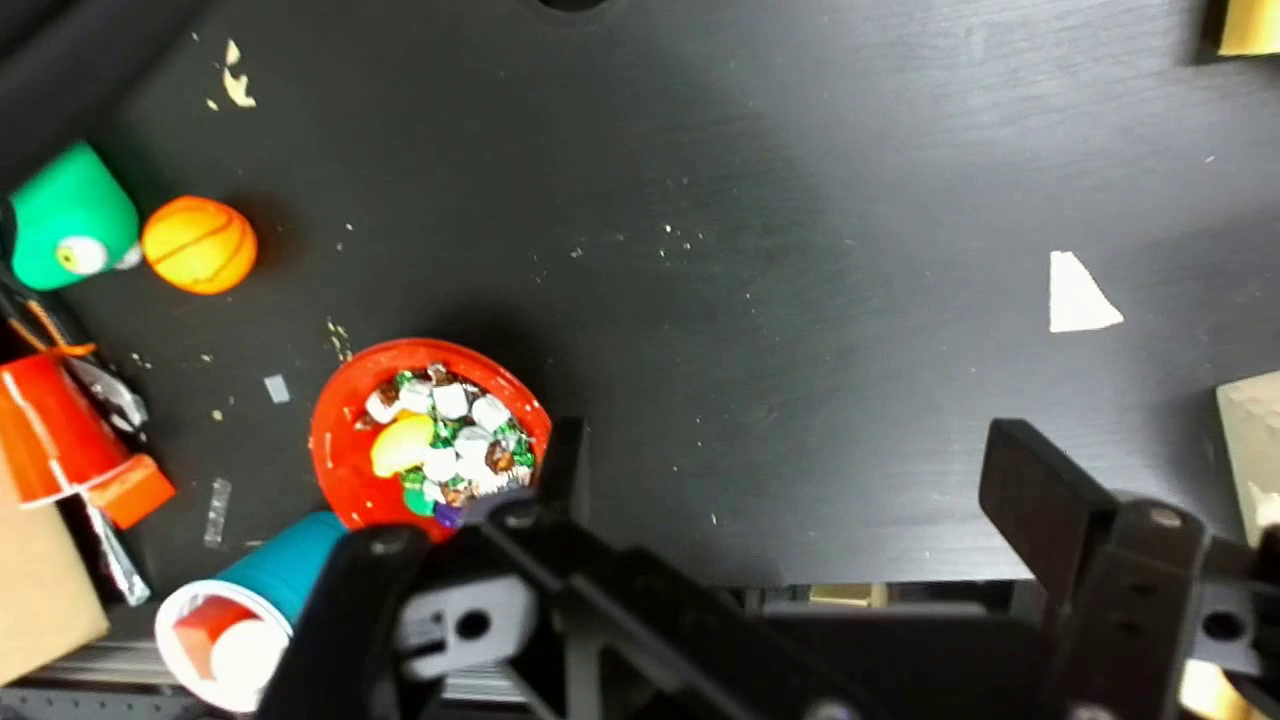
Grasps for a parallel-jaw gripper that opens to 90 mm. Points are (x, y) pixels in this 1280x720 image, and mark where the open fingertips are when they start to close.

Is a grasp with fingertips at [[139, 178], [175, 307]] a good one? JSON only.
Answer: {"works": false, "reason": "slips"}

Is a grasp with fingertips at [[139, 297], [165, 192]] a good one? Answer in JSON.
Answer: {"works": false, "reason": "slips"}

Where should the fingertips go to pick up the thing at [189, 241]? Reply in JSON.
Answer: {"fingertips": [[183, 181], [234, 302]]}

